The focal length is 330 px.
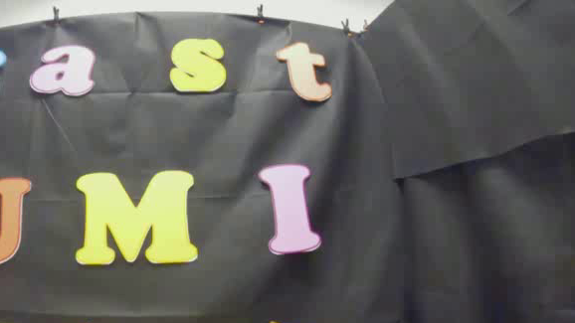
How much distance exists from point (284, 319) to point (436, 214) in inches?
23.90

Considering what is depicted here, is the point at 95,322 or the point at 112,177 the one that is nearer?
the point at 95,322

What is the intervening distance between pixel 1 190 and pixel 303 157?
98.0 cm

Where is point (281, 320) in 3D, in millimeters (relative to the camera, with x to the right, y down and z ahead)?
(12, 537, 865)

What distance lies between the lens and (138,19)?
1.114 meters

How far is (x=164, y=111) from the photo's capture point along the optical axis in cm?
99.8

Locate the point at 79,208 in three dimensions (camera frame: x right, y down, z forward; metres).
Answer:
(-0.595, 0.144, 0.768)

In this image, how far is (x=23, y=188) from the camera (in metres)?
0.703

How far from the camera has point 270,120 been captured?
3.584 feet

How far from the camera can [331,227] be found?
1.026 metres

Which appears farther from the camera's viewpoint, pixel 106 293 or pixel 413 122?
pixel 413 122

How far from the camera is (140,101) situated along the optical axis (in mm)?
984

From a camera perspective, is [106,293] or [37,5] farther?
[37,5]

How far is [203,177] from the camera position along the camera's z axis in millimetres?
954

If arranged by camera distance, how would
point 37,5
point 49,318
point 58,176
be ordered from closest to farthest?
point 49,318 < point 58,176 < point 37,5

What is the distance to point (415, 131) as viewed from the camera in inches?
41.92

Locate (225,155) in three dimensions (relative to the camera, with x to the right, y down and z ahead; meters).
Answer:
(-0.195, -0.022, 1.001)

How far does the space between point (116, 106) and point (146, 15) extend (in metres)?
0.541

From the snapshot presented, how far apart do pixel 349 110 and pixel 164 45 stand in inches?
29.61

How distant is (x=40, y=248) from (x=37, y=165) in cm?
30.4

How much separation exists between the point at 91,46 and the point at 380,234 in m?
1.314

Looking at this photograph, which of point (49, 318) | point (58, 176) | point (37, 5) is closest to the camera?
point (49, 318)

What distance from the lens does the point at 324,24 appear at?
1.465m
